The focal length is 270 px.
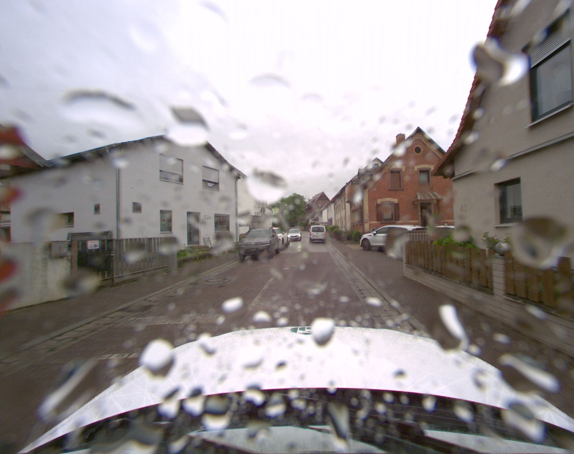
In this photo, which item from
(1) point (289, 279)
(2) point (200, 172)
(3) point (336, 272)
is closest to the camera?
(1) point (289, 279)

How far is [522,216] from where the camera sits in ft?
16.7

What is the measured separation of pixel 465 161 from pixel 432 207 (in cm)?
1752

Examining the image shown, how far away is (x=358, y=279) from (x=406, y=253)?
5.06ft

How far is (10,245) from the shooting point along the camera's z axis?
5797mm

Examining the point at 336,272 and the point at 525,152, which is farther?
the point at 336,272

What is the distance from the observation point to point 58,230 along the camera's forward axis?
1605 cm

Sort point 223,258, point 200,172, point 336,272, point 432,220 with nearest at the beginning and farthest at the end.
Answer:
point 336,272 → point 223,258 → point 200,172 → point 432,220

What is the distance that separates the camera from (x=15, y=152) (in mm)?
5764

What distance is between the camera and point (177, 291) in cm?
746

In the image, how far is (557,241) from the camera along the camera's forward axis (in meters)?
4.37

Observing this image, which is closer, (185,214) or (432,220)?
(185,214)

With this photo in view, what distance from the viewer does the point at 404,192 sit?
23.0m

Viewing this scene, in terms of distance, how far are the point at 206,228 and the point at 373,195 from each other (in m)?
14.2

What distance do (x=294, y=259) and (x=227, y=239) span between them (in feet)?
25.6

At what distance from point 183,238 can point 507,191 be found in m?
15.4

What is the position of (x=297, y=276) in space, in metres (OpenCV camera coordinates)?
(0.37, 1.56, 8.55)

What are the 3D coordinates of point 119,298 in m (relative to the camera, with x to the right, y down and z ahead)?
(-3.90, 1.65, 6.66)

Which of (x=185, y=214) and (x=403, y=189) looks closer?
(x=185, y=214)

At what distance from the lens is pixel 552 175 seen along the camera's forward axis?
4415mm

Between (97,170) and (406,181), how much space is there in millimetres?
22074

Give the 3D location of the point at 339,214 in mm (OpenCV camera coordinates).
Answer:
(9172, -2171, 45530)

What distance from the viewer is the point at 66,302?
6437 millimetres
